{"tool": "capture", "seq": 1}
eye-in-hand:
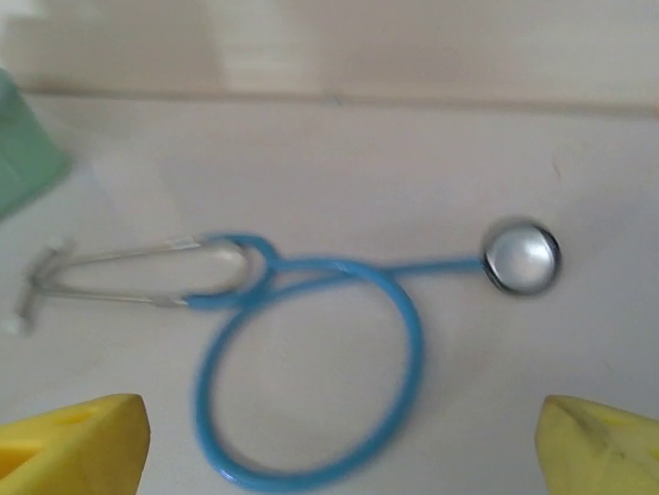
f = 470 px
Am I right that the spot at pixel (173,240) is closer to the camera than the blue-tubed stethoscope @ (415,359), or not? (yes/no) no
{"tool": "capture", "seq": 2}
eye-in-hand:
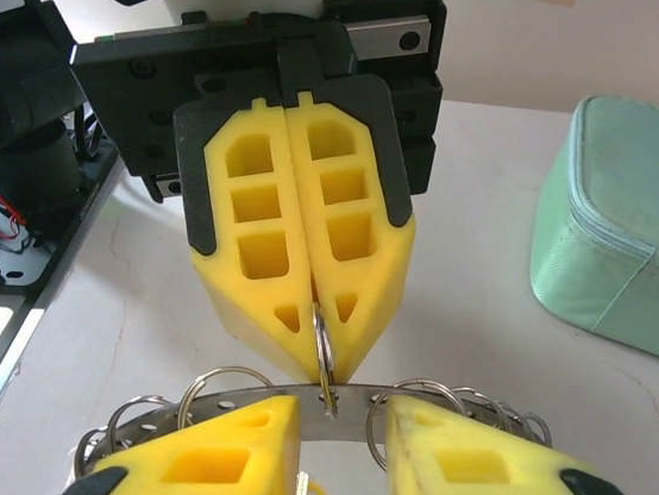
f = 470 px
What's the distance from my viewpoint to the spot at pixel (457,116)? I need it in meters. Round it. about 0.57 m
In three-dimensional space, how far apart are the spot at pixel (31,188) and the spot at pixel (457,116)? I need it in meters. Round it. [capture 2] about 0.46 m
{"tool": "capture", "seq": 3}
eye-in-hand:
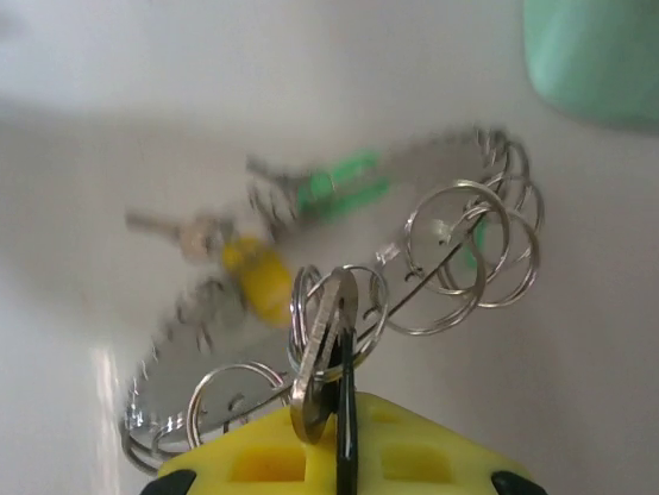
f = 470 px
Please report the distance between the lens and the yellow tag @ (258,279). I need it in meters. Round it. about 0.21 m
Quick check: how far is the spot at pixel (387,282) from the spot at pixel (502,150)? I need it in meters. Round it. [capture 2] about 0.47 m
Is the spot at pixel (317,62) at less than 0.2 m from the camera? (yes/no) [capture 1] no
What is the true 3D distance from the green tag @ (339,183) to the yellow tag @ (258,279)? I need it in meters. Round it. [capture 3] about 0.06 m
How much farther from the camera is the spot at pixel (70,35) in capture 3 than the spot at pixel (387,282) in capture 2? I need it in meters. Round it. 0.18 m
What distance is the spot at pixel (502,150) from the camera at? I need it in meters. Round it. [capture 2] about 0.52 m
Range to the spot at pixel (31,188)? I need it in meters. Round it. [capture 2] about 0.34 m
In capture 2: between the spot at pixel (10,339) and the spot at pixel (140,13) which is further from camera the spot at pixel (140,13)
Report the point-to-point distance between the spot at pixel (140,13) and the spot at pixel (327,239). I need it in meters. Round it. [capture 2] about 0.60 m
